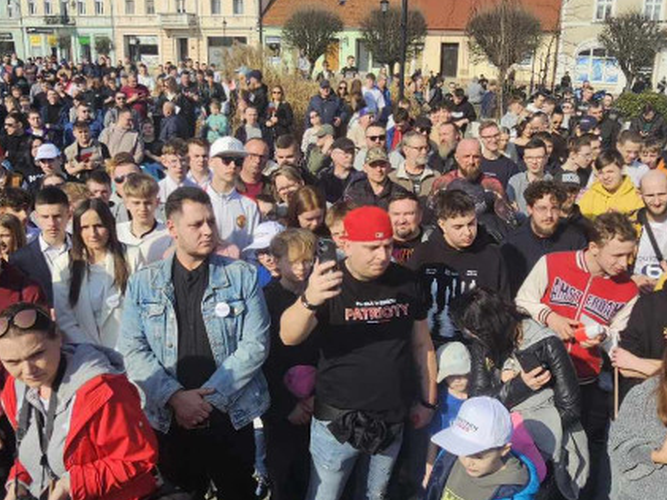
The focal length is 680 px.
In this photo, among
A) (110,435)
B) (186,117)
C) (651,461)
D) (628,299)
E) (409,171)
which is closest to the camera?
(110,435)

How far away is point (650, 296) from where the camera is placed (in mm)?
3855

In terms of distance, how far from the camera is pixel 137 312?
366 cm

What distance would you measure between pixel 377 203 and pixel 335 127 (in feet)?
22.3

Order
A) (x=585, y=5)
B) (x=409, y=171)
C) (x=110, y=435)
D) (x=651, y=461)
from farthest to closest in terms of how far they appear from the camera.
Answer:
(x=585, y=5)
(x=409, y=171)
(x=651, y=461)
(x=110, y=435)

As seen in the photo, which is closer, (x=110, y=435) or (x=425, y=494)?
(x=110, y=435)

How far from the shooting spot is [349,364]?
3556mm

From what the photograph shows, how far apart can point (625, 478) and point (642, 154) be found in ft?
16.4

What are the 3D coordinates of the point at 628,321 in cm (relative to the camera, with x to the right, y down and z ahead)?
(168, 40, 386)

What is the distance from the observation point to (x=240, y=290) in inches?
139

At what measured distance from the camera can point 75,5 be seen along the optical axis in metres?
59.2

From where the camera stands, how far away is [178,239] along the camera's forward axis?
3550 millimetres

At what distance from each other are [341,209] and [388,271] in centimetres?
151

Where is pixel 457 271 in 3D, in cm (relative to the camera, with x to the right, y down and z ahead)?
(76, 12, 417)

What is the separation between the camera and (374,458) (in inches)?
148

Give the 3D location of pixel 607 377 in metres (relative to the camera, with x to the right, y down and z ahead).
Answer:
(1.73, 0.79, 4.28)

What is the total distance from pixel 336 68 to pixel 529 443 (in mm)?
44664

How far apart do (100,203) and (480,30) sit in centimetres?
2896

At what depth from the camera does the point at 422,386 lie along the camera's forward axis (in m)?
3.86

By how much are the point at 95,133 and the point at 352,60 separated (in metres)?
35.0

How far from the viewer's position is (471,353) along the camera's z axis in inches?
144

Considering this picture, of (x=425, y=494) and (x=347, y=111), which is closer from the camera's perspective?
(x=425, y=494)
